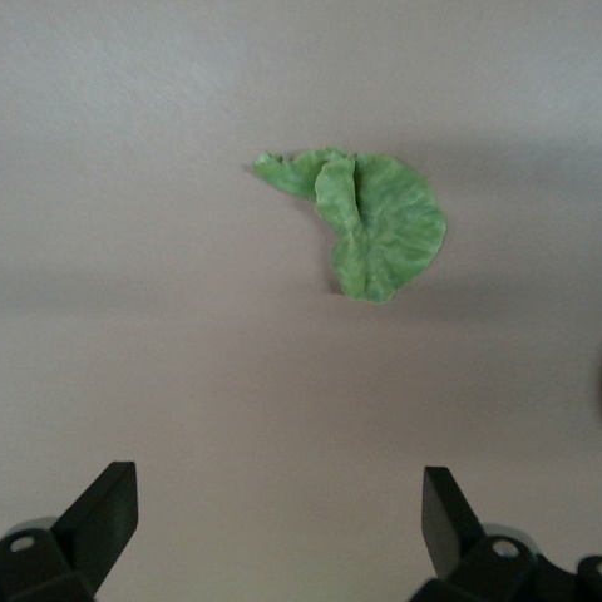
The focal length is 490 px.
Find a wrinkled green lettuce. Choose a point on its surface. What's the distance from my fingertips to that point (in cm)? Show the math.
Where the fingertips would meet: at (280, 490), depth ≈ 16.4 cm
Wrinkled green lettuce: at (380, 210), depth ≈ 35.6 cm
Forward = object depth − fingertip depth = 35.6 − 16.4 = 19.2 cm
Right of the fingertips ≈ 6.1 cm
Down from the fingertips ≈ -13.3 cm
Total distance = √(forward² + right² + down²) = √(19.2² + 6.1² + (-13.3)²) = 24.1 cm
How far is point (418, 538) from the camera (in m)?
0.477
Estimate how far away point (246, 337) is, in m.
0.400
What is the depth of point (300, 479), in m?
0.452
